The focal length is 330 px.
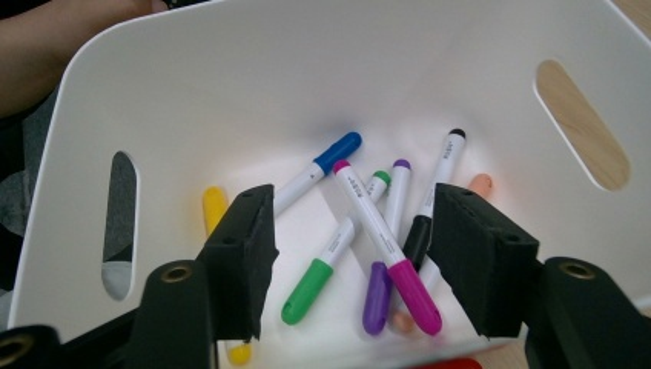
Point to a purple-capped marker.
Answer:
(383, 295)

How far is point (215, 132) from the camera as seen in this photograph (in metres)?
0.25

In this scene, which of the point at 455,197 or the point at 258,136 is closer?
the point at 455,197

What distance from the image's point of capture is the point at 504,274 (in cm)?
7.2

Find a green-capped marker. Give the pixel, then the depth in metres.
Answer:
(310, 289), 0.235 metres

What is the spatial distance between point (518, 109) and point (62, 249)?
262mm

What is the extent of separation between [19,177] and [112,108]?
123.0 cm

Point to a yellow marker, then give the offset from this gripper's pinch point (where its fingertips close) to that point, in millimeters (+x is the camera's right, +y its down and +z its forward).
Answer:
[214, 206], offset (-96, 11, 149)

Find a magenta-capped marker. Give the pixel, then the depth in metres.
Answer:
(384,246), 0.235 metres

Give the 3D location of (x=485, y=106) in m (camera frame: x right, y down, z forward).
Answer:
(0.120, -0.057, 0.247)

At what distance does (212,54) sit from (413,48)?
0.433ft

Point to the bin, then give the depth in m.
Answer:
(307,69), 0.226 m

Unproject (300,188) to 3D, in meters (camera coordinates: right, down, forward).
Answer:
(-0.020, 0.003, 0.270)

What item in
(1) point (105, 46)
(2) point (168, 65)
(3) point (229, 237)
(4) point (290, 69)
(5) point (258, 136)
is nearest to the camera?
(3) point (229, 237)

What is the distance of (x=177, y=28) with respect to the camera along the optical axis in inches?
7.20

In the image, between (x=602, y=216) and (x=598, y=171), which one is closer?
(x=602, y=216)

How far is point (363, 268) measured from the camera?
0.25 m

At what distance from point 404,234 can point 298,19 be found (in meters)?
0.17

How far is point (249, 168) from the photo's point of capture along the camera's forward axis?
0.28 meters

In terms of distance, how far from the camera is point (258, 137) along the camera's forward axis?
268 mm

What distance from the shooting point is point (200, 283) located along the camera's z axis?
6.5 centimetres

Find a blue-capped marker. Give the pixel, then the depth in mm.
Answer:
(330,156), 272 mm

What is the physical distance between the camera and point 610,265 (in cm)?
16.9
